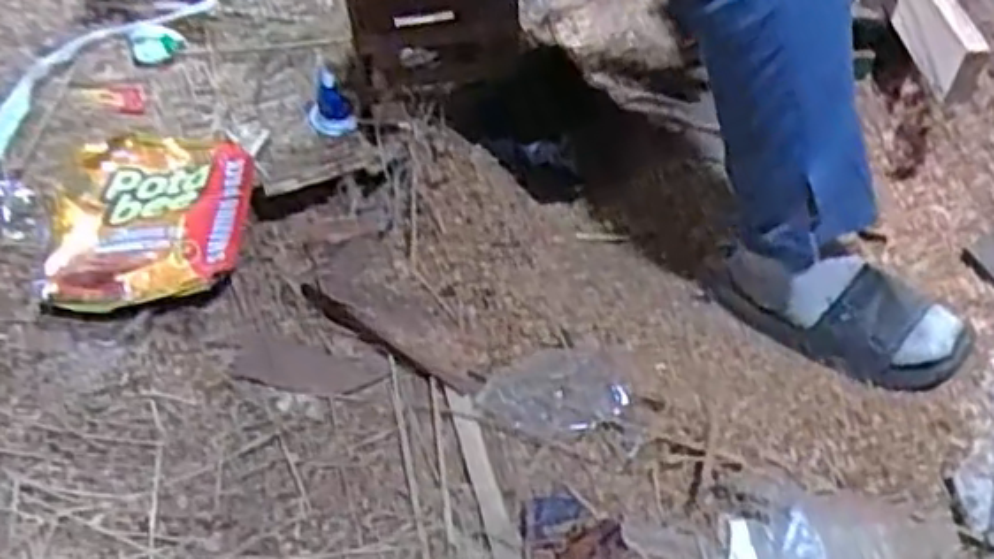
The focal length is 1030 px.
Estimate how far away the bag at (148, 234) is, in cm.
119.4
